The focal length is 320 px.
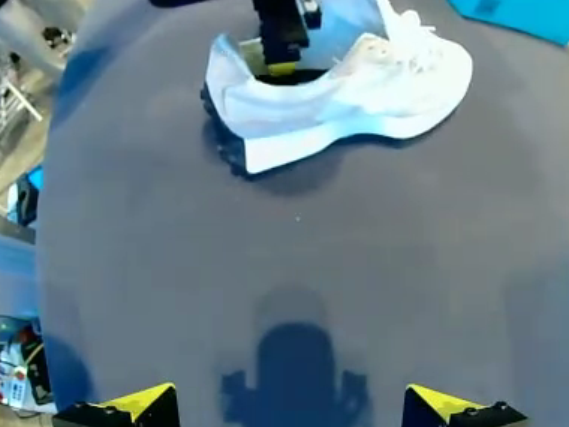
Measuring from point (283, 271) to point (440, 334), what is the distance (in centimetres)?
15.9

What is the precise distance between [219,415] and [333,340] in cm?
12.5

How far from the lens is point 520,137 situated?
0.317m

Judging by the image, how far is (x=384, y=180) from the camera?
0.979 ft

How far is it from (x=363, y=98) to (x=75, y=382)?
0.395m

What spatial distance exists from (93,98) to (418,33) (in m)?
0.399

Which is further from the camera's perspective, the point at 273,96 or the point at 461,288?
the point at 461,288

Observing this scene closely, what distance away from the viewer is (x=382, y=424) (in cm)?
22.6

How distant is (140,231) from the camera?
0.291 m

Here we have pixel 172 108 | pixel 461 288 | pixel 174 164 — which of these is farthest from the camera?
pixel 172 108

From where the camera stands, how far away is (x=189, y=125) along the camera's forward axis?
32.7 centimetres

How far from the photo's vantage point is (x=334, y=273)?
27.2 centimetres

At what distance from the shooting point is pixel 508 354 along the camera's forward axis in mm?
238

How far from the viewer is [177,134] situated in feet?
1.064

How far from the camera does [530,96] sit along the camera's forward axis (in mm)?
341

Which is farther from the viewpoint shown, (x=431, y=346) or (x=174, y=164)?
(x=174, y=164)

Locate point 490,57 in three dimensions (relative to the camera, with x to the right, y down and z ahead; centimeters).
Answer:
(30.1, -25.6, 36.3)

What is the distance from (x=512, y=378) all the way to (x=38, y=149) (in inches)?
76.61

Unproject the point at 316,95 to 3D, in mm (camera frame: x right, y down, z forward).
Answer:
(25, -97, 242)

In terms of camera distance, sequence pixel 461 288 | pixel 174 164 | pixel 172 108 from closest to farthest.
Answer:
1. pixel 461 288
2. pixel 174 164
3. pixel 172 108

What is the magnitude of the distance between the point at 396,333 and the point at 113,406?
9.49 inches

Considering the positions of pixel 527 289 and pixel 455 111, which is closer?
pixel 527 289

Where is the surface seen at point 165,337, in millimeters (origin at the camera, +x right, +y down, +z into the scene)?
(-111, 110, 258)
